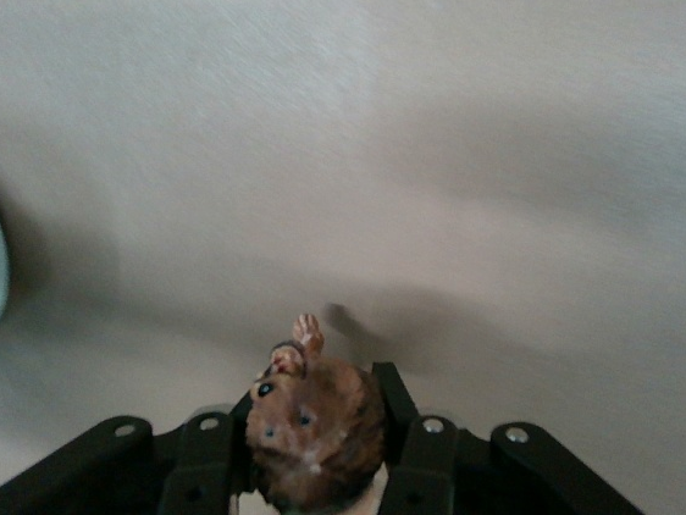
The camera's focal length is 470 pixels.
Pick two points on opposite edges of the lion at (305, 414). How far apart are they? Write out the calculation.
True span ~ 3.3 cm
Opposite edges: (248, 414), (385, 414)
Span in pixels = 385 - 248 = 137 px
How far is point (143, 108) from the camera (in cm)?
17.7
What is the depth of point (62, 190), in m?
0.193
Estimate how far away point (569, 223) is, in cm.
15.7
